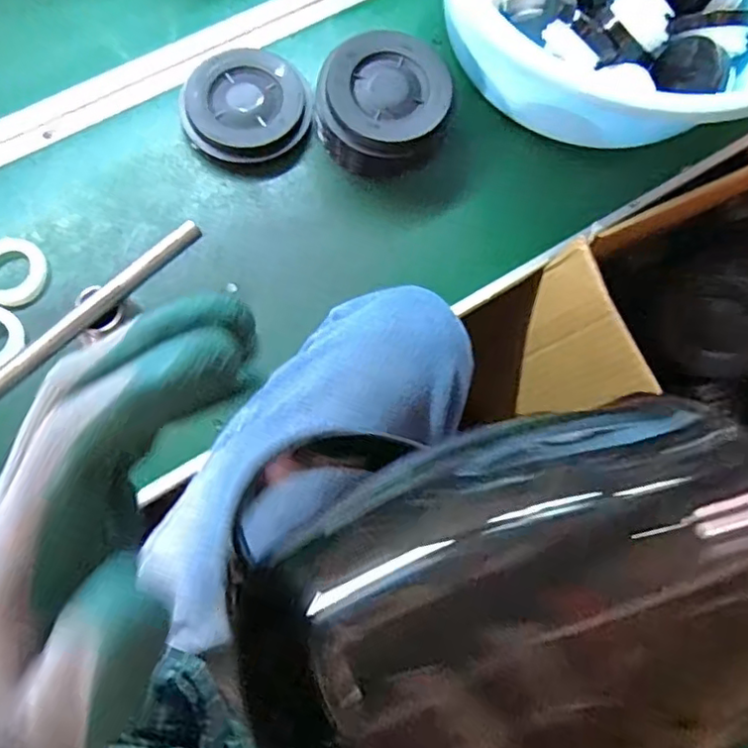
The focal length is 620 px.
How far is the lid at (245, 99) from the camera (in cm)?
58.5
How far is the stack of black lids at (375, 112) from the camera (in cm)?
57.0
